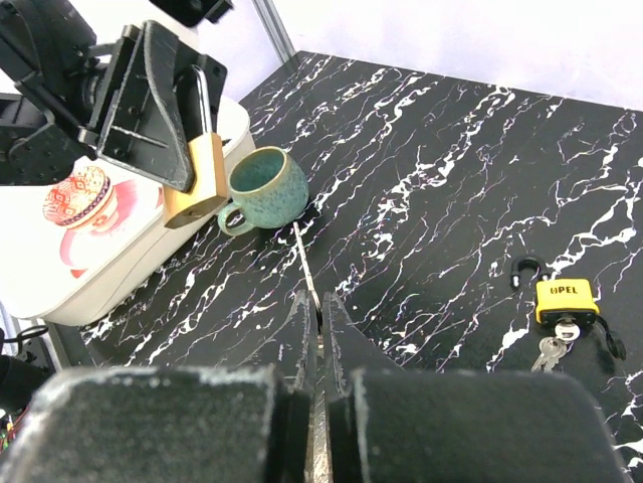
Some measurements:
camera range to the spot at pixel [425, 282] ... 45.1 cm
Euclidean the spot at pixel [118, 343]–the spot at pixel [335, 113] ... 51.6 cm
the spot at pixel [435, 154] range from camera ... 56.3 cm
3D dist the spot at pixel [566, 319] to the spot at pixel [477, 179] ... 21.9 cm
